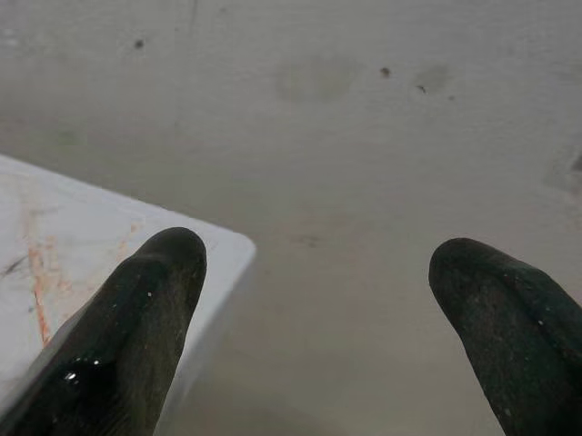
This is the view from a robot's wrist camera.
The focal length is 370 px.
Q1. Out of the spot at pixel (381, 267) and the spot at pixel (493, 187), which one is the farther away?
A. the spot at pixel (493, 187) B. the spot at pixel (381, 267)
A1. B

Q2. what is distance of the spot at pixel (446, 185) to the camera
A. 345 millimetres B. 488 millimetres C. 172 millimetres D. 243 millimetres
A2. A

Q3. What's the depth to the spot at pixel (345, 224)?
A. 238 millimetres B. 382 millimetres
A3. B

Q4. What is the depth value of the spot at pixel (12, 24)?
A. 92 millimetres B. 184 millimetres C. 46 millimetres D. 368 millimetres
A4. D

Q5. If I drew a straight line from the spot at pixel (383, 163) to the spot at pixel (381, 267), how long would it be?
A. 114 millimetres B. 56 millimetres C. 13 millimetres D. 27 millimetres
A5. A

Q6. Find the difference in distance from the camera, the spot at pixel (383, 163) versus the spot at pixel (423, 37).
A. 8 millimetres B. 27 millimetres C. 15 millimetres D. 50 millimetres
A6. D

